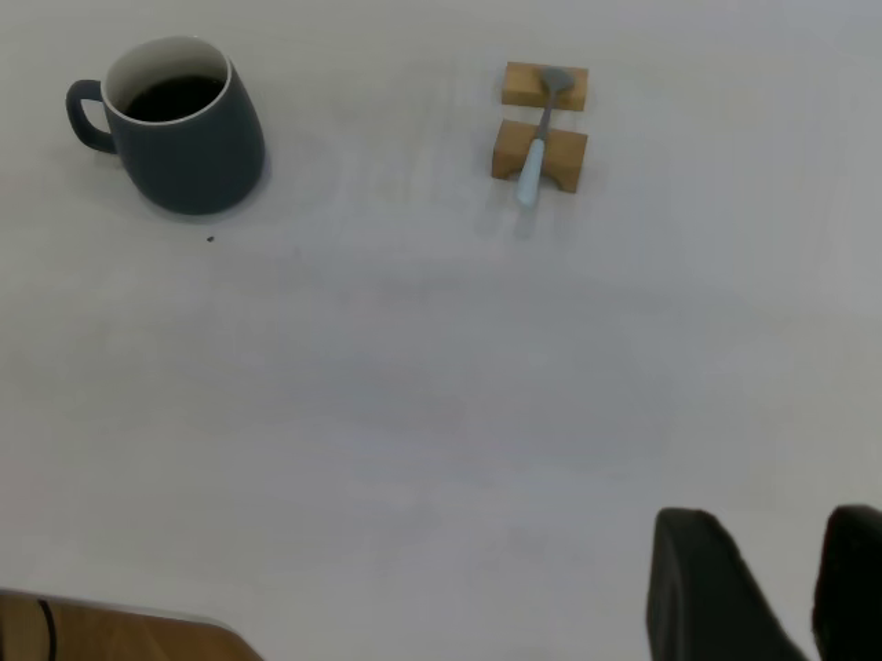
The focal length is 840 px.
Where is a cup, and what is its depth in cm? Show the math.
Location: (188, 145)
Endpoints: (121, 163), (246, 91)
Apparent size = √((246 − 121)² + (163 − 91)²) = 144 px
Physical size ≈ 9.4 cm
Depth = focal length × physical size ÷ apparent size = 840 × 9.4 ÷ 144 = 54.8 cm
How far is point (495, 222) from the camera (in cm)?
57.2
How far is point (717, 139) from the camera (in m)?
0.610
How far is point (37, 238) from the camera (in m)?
0.556
